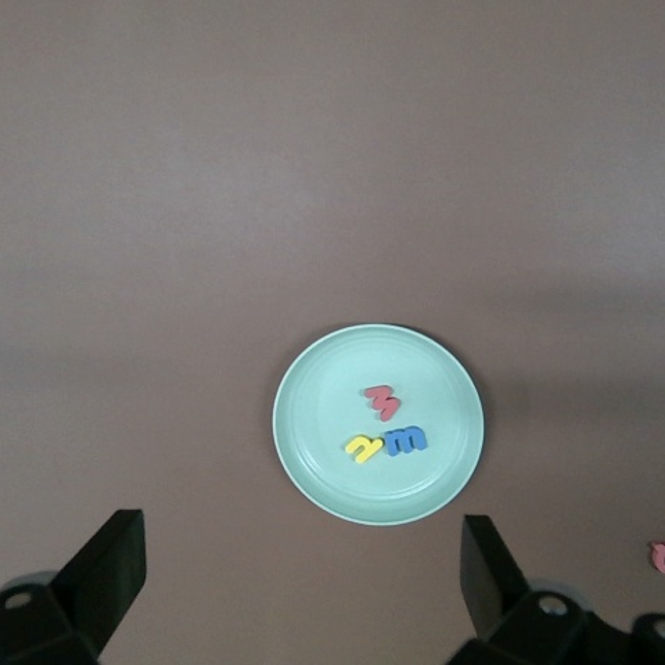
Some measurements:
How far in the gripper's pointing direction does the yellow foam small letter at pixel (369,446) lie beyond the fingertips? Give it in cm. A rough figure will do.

36 centimetres

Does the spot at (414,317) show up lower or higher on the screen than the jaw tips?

higher

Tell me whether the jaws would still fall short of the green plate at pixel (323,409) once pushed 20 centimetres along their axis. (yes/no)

yes

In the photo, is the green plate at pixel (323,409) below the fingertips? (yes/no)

no

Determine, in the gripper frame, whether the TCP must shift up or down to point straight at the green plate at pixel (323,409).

down

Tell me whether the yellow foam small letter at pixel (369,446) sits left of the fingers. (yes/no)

no

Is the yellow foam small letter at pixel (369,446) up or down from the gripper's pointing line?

down

